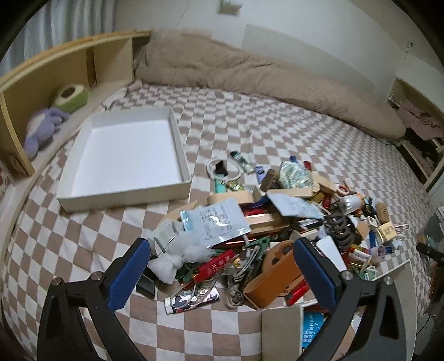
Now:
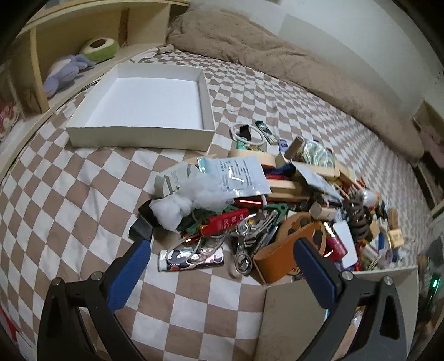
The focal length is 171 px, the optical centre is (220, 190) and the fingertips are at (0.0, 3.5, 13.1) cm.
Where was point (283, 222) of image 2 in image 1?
[266, 253]
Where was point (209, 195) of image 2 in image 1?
[195, 250]
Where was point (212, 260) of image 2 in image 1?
[208, 298]
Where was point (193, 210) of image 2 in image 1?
[184, 263]
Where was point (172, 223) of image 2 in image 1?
[169, 278]
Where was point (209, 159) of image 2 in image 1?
[190, 211]
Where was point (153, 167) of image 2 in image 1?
[143, 225]
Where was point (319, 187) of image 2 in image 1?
[296, 215]
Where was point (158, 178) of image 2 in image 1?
[150, 241]
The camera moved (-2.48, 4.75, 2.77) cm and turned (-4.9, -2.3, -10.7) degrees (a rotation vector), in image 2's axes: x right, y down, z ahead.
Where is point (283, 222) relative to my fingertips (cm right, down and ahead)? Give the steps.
In image 1: (266, 253)
Lens distortion: too large to triangulate
Depth ≈ 23.1 cm
Right of the camera ≈ 9.1 cm
Down from the camera ≈ 4.6 cm
From the fingertips = (right, down, depth) - fingertips = (9.1, 4.6, 23.1) - (0.0, 3.5, 13.1) = (9.1, 1.1, 10.0) cm
Is that point where the fingertips would close? no
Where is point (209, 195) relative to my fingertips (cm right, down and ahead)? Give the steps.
In image 1: (195, 250)
Lens distortion: too large to triangulate
Depth ≈ 19.7 cm
Right of the camera = (x - centre x) · depth / focal length = (209 - 220) · 19.7 / 171 = -1.3 cm
Down from the camera = (y - centre y) · depth / focal length = (195 - 190) · 19.7 / 171 = 0.6 cm
From the fingertips = (right, down, depth) - fingertips = (-1.3, 0.6, 19.7) - (0.0, 3.5, 13.1) = (-1.3, -2.9, 6.6) cm
Is that point where the fingertips would close? no
